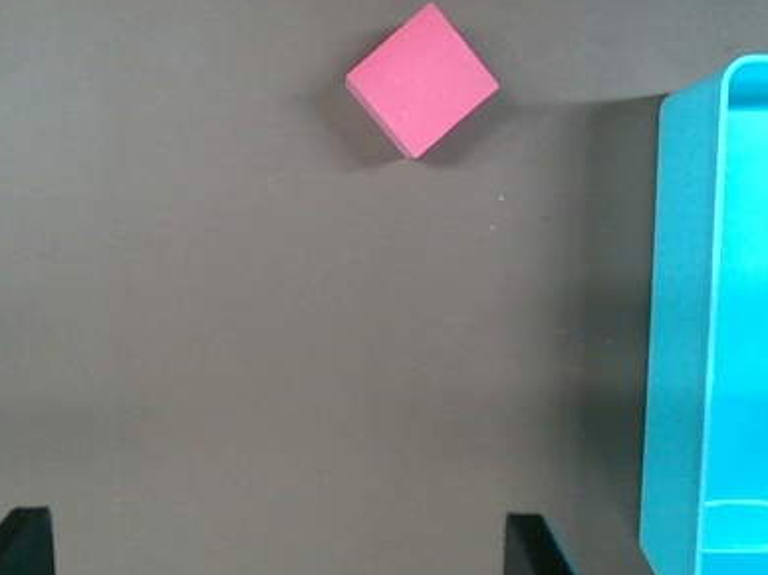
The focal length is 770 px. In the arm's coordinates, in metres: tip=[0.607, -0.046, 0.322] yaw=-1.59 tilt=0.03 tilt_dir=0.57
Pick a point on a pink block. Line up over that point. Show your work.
Pink block: at (421, 80)
Spot straight below the gripper: (324, 300)
Error right in the image: about 0.056 m
Error up in the image: about 0.129 m
Image right, in the arm's axes = (cos(yaw), sin(yaw)) = (cos(-1.59), sin(-1.59)) = (-0.019, -1.000)
Image up, in the arm's axes = (-sin(yaw), cos(yaw)) = (1.000, -0.019)
Move = error right * image right + error up * image up = 0.056 * (-0.019, -1.000) + 0.129 * (1.000, -0.019) = (0.128, -0.058) m
Target = tip + move = (0.607, -0.046) + (0.128, -0.058) = (0.735, -0.104) m
Length of the move = sqrt(0.128^2 + (-0.058)^2) = 0.141 m
Lined up already (within 0.02 m)? 0.141 >= 0.02, so no
